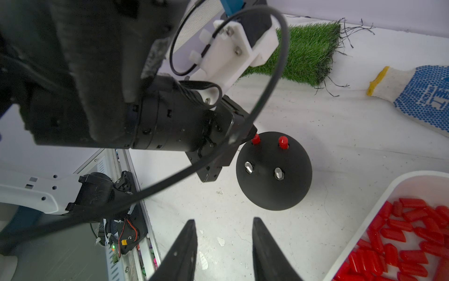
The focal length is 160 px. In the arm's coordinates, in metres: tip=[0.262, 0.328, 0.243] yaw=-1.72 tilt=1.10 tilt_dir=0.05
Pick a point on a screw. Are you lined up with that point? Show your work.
Screw: at (248, 166)
Spot straight below the gripper: (269, 243)
Gap right in the picture ≈ -0.001 m
Gap up in the picture ≈ 0.082 m
Picture right, in the arm's axes = (cos(yaw), sin(yaw)) = (cos(-1.72), sin(-1.72)) = (-0.149, -0.989)
Picture up, in the arm's axes = (-sin(yaw), cos(yaw)) = (0.989, -0.149)
Move = gap right * picture right + gap up * picture up = -0.001 * (-0.149, -0.989) + 0.082 * (0.989, -0.149) = (0.081, -0.011) m
Target = tip + move = (0.262, 0.328) + (0.081, -0.011) = (0.343, 0.317) m
Distance to move = sqrt(0.081^2 + (-0.011)^2) = 0.082 m
Lined up (within 0.02 m)? 0.082 >= 0.02, so no
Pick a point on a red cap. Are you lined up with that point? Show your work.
Red cap: at (283, 139)
Spot straight below the gripper: (269, 243)
Gap right in the picture ≈ 0.051 m
Gap up in the picture ≈ 0.105 m
Picture right, in the arm's axes = (cos(yaw), sin(yaw)) = (cos(-1.72), sin(-1.72)) = (-0.149, -0.989)
Picture up, in the arm's axes = (-sin(yaw), cos(yaw)) = (0.989, -0.149)
Move = gap right * picture right + gap up * picture up = 0.051 * (-0.149, -0.989) + 0.105 * (0.989, -0.149) = (0.096, -0.066) m
Target = tip + move = (0.262, 0.328) + (0.096, -0.066) = (0.358, 0.262) m
Distance to move = sqrt(0.096^2 + (-0.066)^2) = 0.116 m
Lined up (within 0.02 m)? 0.116 >= 0.02, so no
